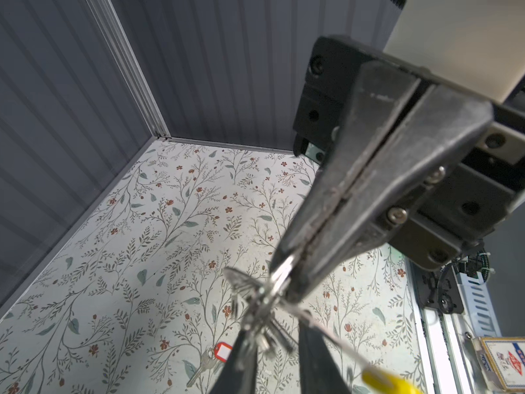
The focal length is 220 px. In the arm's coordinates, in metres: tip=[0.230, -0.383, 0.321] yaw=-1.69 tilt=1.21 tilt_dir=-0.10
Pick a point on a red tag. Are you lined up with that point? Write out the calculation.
Red tag: pixel (219, 350)
Where the gripper would land if it went straight down: (275, 325)
Offset right in the image ≈ -0.107 m
Offset up in the image ≈ 0.044 m (as if seen from straight overhead; perspective puts the point's pixel below the landing spot)
Image right, in the arm's axes = (cos(yaw), sin(yaw)) = (cos(-1.69), sin(-1.69)) = (-0.119, -0.993)
Image up, in the arm's axes = (-sin(yaw), cos(yaw)) = (0.993, -0.119)
Move = offset right × image right + offset up × image up = -0.107 × (-0.119, -0.993) + 0.044 × (0.993, -0.119) = (0.056, 0.101) m
New position = tip + move = (0.230, -0.383) + (0.056, 0.101) = (0.286, -0.282) m
Distance to move = √(0.056² + 0.101²) = 0.115 m
Lined up (within 0.02 m)? 0.115 ≥ 0.02, so no
